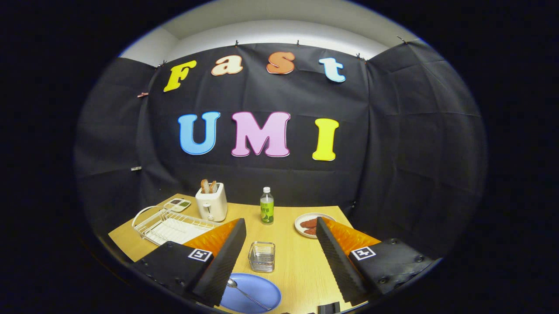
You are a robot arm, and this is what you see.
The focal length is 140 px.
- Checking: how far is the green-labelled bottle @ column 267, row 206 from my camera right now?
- 22.8in
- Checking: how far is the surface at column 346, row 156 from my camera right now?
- 34.8in
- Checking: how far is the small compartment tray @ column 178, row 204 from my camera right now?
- 25.6in
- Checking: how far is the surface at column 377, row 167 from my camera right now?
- 32.6in
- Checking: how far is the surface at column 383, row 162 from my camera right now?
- 30.9in
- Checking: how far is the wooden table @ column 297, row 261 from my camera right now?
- 14.8in
